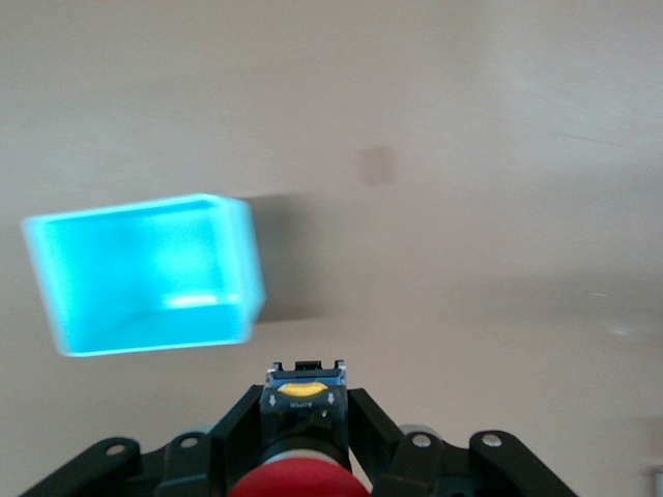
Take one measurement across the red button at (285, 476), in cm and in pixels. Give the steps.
Real span ~ 2.6 cm
Edge pixels: (242, 476), (354, 476)
Apparent span = 354 - 242 = 112 px
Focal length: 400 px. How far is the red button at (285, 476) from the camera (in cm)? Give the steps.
Distance from the camera = focal length * real span / apparent span = 400 * 2.6 / 112 = 9.3 cm
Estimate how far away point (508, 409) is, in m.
0.354
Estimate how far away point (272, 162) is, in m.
0.329
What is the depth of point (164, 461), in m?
0.101
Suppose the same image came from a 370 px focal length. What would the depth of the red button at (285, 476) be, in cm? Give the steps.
Distance from the camera = focal length * real span / apparent span = 370 * 2.6 / 112 = 8.6 cm
